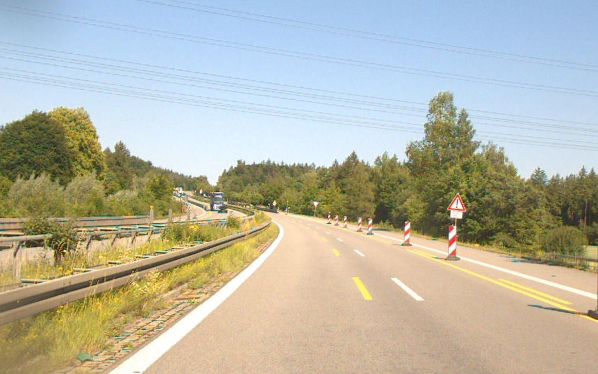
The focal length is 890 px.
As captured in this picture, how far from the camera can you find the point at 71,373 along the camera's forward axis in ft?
28.0

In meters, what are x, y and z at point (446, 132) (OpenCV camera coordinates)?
(12.89, -4.49, 77.75)

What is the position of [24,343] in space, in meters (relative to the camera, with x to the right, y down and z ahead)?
(-2.57, 1.40, 8.45)

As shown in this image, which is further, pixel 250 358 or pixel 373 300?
pixel 373 300

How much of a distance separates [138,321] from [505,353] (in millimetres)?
5451

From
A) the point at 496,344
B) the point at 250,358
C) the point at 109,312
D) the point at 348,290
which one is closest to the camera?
the point at 250,358

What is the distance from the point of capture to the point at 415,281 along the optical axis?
777 inches

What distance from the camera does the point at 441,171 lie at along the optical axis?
7533cm

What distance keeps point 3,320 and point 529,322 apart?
739 centimetres

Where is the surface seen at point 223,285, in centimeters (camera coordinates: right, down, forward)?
(-155, 193, 1831)

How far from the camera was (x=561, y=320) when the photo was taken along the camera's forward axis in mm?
12848

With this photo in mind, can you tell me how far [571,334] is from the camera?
11242 mm

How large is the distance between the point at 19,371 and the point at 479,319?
277 inches

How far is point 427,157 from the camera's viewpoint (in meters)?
77.2

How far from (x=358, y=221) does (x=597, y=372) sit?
69355mm

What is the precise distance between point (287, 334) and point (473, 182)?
173 ft

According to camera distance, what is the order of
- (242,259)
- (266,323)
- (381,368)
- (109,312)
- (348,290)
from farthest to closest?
1. (242,259)
2. (348,290)
3. (266,323)
4. (109,312)
5. (381,368)

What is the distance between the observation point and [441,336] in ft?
36.2

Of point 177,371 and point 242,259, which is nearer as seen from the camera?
point 177,371

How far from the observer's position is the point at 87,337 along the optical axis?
9.78m

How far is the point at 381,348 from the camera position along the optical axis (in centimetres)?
1005

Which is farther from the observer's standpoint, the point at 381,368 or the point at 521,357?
the point at 521,357

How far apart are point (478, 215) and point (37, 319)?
179 feet
